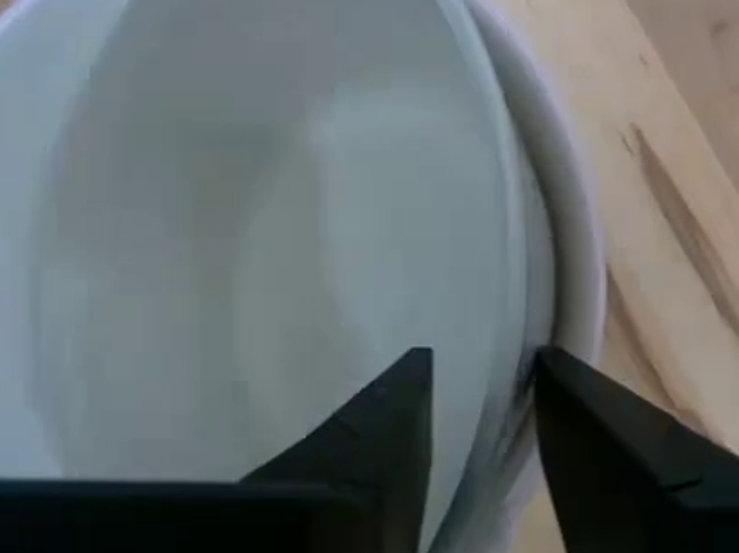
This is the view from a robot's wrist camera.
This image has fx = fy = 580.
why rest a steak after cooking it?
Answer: Resting helps it keep more of its juices when you cut it.
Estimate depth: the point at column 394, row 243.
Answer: approx. 17.0 centimeters
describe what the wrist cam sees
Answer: A close-up of whitish round dishes, one nested in another, on a light wood surface with dark gripper fingers at the rim.
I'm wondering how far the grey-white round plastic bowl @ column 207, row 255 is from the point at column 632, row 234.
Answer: approx. 15.2 centimeters
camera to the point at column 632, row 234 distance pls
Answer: approx. 20.8 centimeters
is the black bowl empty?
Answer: no black bowl here, it's whitish
